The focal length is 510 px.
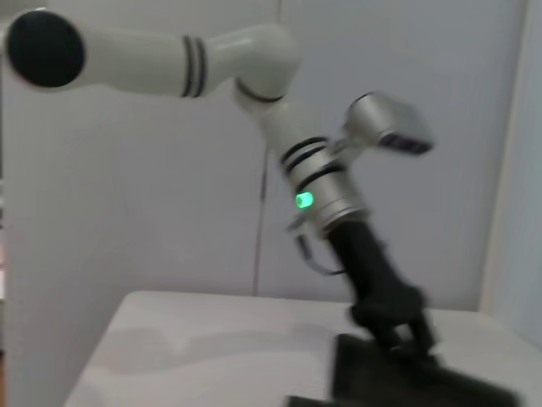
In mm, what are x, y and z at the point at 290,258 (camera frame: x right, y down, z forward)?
(19, 77, 742)

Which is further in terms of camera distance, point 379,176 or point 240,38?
point 379,176

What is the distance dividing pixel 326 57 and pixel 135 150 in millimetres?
288

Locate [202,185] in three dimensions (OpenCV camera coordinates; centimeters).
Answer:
(-10.3, -2.7, 71.3)

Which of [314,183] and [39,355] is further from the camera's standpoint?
[39,355]

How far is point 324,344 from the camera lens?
59.8 centimetres

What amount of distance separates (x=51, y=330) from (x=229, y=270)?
0.259m

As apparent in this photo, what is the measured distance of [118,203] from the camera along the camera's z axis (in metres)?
0.704

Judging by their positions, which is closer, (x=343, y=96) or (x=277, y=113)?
(x=277, y=113)

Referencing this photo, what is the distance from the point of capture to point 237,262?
735 mm

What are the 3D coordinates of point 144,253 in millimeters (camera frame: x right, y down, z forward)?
(-185, 67, 719)

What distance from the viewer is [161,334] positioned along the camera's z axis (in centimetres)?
57.3

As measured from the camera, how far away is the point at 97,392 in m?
0.450

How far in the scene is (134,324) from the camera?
0.593 m

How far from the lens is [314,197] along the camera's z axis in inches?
16.78

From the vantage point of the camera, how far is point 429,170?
0.743m

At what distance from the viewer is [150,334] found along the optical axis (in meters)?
0.572

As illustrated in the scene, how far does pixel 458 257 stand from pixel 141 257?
0.462 meters

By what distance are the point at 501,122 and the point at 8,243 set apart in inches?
27.78

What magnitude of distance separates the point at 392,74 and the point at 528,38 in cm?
19.5

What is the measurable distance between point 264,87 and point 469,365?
393 mm
